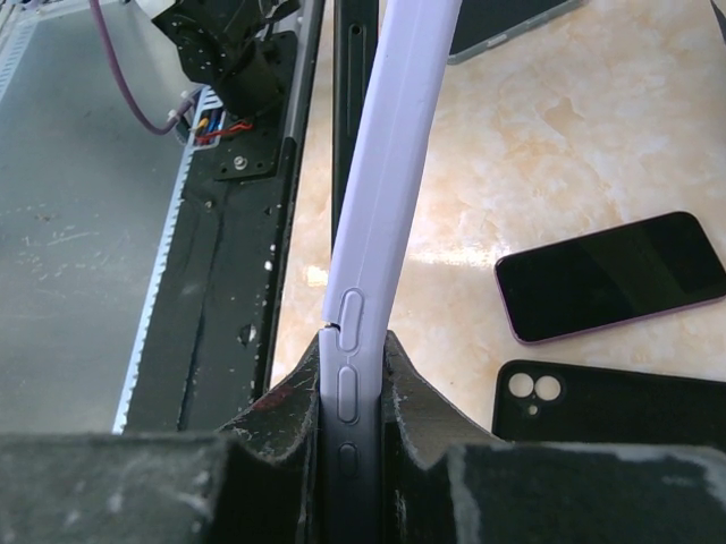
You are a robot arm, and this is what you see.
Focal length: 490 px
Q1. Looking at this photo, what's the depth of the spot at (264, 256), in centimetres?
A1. 44.9 centimetres

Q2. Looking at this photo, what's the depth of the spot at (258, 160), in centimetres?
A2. 49.2 centimetres

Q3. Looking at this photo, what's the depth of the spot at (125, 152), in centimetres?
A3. 56.8 centimetres

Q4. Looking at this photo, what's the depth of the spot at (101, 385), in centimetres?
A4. 44.0 centimetres

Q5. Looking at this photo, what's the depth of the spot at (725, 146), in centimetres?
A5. 36.5 centimetres

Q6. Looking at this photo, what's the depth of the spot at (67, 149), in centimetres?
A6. 60.3 centimetres

